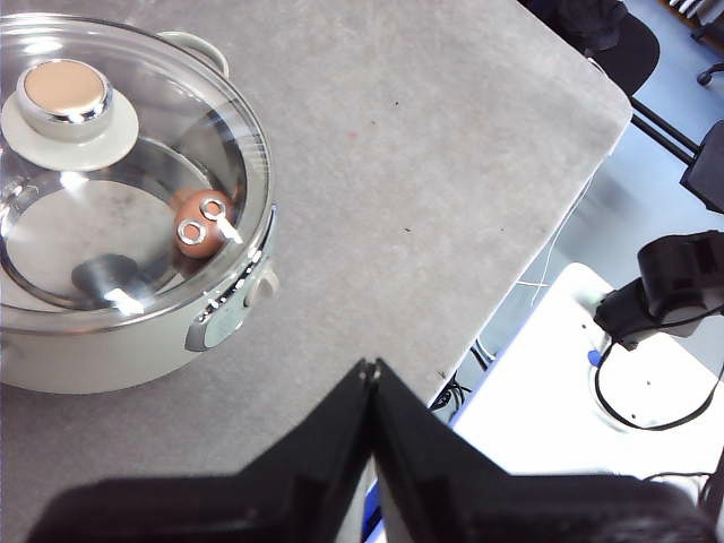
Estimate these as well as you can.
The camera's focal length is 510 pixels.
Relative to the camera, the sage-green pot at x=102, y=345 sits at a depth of 29.9 cm.
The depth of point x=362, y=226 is 54.4 cm.
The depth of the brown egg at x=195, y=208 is 33.4 cm.
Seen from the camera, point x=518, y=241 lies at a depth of 60.4 cm.
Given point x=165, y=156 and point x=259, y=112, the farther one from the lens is point x=259, y=112.
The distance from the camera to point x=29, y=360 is 30.0 cm.
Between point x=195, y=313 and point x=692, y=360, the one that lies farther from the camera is point x=692, y=360.
